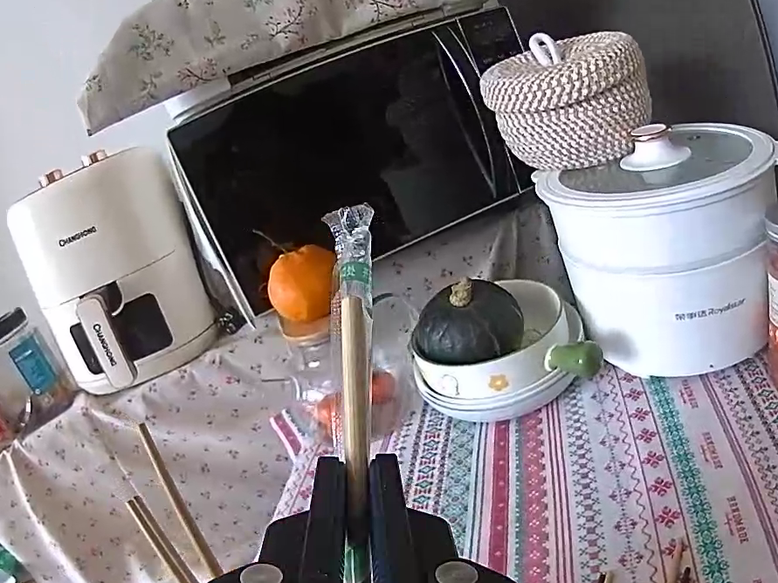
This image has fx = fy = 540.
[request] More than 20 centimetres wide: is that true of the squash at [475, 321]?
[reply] Nope
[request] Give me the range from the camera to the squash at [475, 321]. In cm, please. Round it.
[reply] About 46 centimetres
